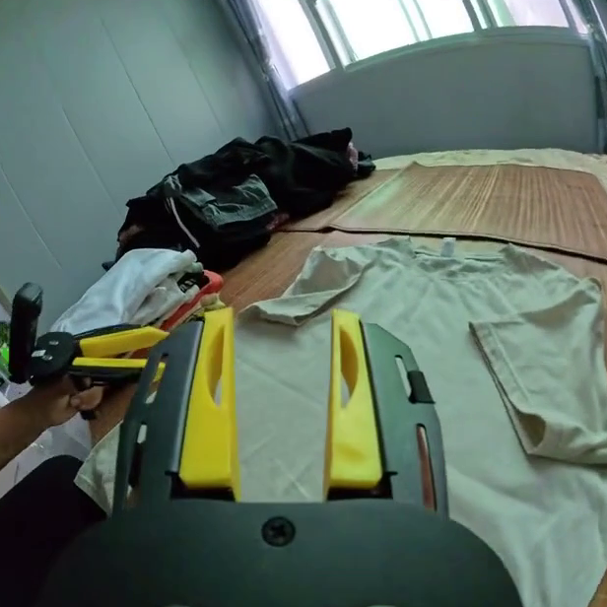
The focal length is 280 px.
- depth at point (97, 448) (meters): 0.36
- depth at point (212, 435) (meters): 0.07
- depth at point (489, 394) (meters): 0.26
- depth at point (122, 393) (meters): 0.48
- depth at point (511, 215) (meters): 0.53
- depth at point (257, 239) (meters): 0.86
